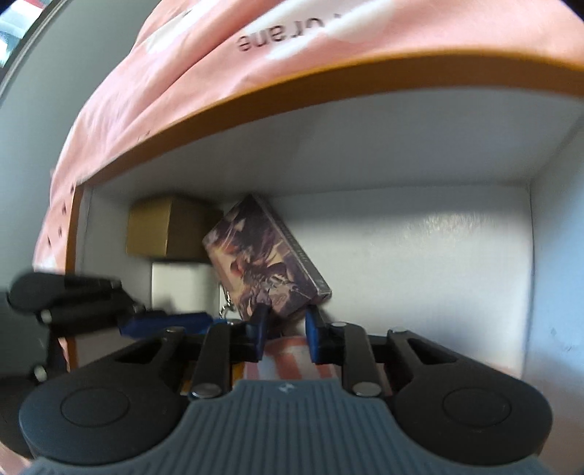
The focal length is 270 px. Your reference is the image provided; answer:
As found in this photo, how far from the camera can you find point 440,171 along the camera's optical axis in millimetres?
122

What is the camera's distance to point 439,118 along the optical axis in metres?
0.08

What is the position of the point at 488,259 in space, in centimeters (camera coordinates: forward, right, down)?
(12.6, 11.5, 0.8)

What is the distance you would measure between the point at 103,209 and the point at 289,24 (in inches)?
8.60

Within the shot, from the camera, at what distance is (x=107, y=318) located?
13.3 cm

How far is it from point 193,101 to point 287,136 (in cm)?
19.8

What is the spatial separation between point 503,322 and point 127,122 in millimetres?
402

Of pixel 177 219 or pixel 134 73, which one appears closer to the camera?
pixel 177 219

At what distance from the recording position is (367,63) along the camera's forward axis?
0.199ft

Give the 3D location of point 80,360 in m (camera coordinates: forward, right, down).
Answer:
(0.149, -0.156, 0.086)

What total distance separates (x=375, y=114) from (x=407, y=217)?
85 millimetres

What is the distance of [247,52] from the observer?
20.7 centimetres

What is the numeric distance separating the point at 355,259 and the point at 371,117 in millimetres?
97

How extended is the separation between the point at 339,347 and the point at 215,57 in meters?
0.27

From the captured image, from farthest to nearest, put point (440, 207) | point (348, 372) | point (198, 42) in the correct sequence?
point (198, 42), point (440, 207), point (348, 372)

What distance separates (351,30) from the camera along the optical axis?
0.14 metres

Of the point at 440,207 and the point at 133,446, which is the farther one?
the point at 440,207

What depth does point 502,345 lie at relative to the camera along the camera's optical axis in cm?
11.3

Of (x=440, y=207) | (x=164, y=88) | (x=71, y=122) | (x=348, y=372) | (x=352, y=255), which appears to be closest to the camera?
(x=348, y=372)

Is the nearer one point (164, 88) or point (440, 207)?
point (440, 207)

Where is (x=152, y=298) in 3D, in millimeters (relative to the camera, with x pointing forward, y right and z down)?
(213, -117, 45)

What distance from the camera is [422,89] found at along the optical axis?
66 millimetres

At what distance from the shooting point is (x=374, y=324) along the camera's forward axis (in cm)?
15.4
